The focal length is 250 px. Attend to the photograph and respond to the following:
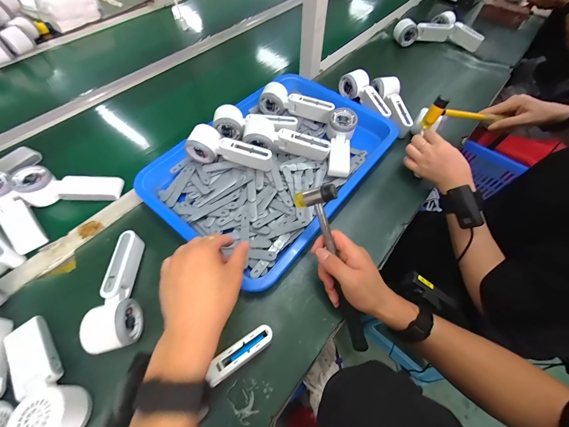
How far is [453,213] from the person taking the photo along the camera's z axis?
44.0 cm

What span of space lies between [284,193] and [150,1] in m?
1.04

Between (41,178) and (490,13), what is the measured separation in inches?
54.38

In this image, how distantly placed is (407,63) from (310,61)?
1.457 ft

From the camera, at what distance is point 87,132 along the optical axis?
2.017 feet

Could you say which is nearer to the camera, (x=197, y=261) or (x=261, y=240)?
(x=197, y=261)

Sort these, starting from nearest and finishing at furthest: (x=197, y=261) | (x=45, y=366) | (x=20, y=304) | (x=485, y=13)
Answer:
(x=197, y=261) → (x=45, y=366) → (x=20, y=304) → (x=485, y=13)

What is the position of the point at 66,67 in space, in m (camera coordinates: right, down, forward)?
(-0.747, -0.501, 0.865)

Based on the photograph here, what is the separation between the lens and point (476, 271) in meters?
0.42

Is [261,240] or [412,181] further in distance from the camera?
[412,181]

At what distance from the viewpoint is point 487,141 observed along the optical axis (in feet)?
3.36

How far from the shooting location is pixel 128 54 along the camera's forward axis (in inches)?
38.24

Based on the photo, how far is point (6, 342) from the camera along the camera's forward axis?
340 mm

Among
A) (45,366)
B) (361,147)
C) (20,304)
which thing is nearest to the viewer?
(45,366)

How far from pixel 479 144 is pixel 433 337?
3.439ft

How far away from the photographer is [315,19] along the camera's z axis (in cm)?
57.2

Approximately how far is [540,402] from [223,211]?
19.13 inches

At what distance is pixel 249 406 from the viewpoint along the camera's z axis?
0.33 m

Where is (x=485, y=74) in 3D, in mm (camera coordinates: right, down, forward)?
(580, -400, 729)

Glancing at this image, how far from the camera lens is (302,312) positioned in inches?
15.05

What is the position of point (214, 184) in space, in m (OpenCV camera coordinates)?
(-0.134, -0.055, 0.479)

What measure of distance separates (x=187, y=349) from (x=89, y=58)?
3.722ft

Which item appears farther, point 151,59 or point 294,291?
point 151,59
